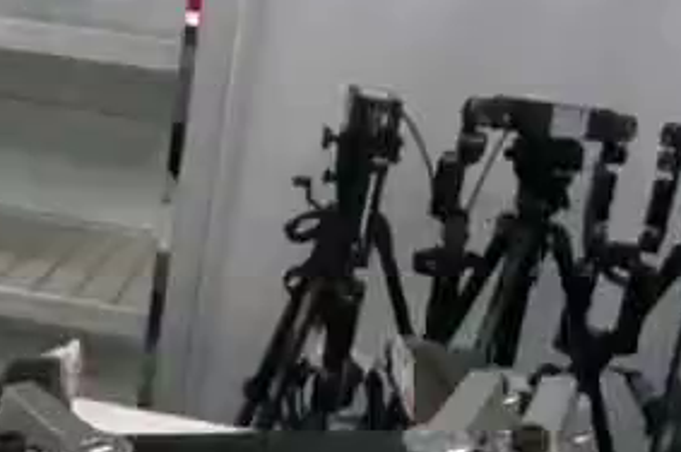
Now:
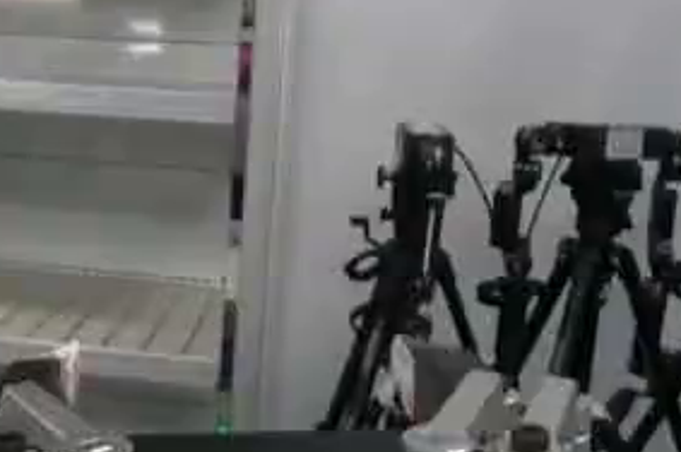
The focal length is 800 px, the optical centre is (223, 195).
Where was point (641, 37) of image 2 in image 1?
[597, 19]
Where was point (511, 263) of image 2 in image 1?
[448, 234]
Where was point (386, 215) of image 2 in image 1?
[329, 176]
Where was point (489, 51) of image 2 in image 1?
[447, 21]
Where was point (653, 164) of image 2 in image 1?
[595, 146]
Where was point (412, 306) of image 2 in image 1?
[348, 271]
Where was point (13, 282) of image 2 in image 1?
out of view
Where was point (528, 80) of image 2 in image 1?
[483, 53]
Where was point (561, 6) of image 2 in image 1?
out of view
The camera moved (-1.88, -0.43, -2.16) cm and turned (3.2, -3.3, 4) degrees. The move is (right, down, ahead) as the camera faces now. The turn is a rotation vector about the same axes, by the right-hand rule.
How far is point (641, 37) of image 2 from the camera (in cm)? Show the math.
Match in image 1: (597, 19)
Lens distortion: small
Without the rotation = (597, 19) rotated by (-3.2, 3.3, -4) degrees = (638, 33)
Disparity in y = 33 - 37 = -4 px, too small to triangulate
Depth by eye ~ 152.6 cm
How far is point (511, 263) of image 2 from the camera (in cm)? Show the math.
Match in image 1: (448, 234)
Lens distortion: small
Without the rotation = (448, 234) rotated by (-3.2, 3.3, -4) degrees = (503, 262)
Disparity in x = 503 - 511 = -8 px, too small to triangulate
Depth by eye ~ 113.4 cm
